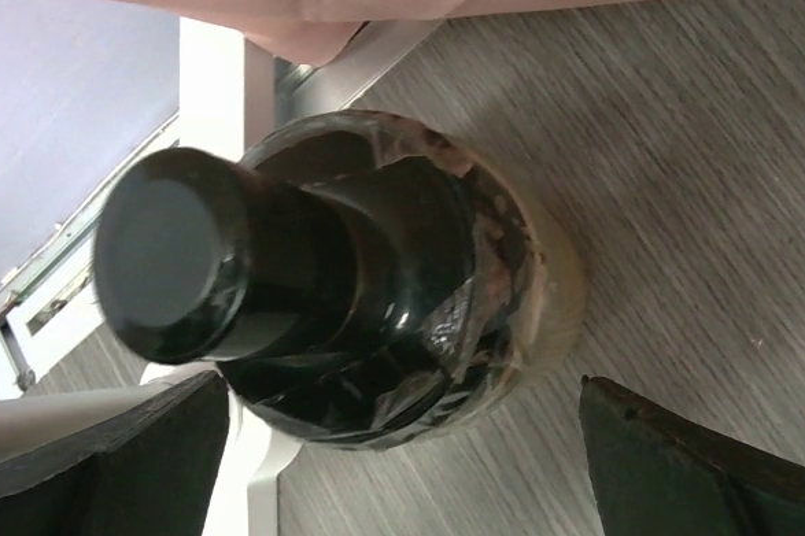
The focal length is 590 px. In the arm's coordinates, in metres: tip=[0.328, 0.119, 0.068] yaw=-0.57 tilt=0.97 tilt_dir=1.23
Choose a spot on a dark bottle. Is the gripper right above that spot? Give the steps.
Dark bottle: at (344, 263)
Going straight down, the gripper lands at: (401, 392)
Gap right in the picture ≈ 0.017 m (as if seen from straight overhead; perspective puts the point's pixel left of the landing spot)
Gap up in the picture ≈ 0.020 m
Picture right, in the arm's axes = (cos(yaw), sin(yaw)) = (cos(-0.57), sin(-0.57)) = (0.842, -0.540)
Picture up, in the arm's axes = (-sin(yaw), cos(yaw)) = (0.540, 0.842)
Move = gap right · picture right + gap up · picture up = 0.017 · (0.842, -0.540) + 0.020 · (0.540, 0.842) = (0.025, 0.008) m
New position = tip + move = (0.328, 0.119) + (0.025, 0.008) = (0.353, 0.127) m
Distance to move = √(0.025² + 0.008²) = 0.026 m
Lined up (within 0.02 m)? 0.026 ≥ 0.02, so no
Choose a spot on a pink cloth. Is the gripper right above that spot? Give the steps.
Pink cloth: at (301, 22)
Going straight down, the gripper lands at: (401, 392)
Gap right in the picture ≈ -0.044 m
Gap up in the picture ≈ 0.119 m
Picture right, in the arm's axes = (cos(yaw), sin(yaw)) = (cos(-0.57), sin(-0.57)) = (0.842, -0.540)
Picture up, in the arm's axes = (-sin(yaw), cos(yaw)) = (0.540, 0.842)
Move = gap right · picture right + gap up · picture up = -0.044 · (0.842, -0.540) + 0.119 · (0.540, 0.842) = (0.027, 0.124) m
New position = tip + move = (0.328, 0.119) + (0.027, 0.124) = (0.355, 0.243) m
Distance to move = √(0.027² + 0.124²) = 0.127 m
Lined up (within 0.02 m)? 0.127 ≥ 0.02, so no
